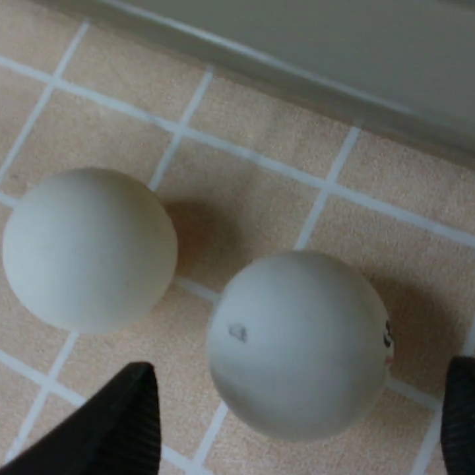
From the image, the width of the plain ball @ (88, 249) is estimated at 3.9 centimeters.
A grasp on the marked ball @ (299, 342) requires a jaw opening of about 3.7 centimeters.
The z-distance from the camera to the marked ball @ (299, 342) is 11.2 centimeters.
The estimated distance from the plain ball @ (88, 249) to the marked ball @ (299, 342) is 5.2 centimeters.
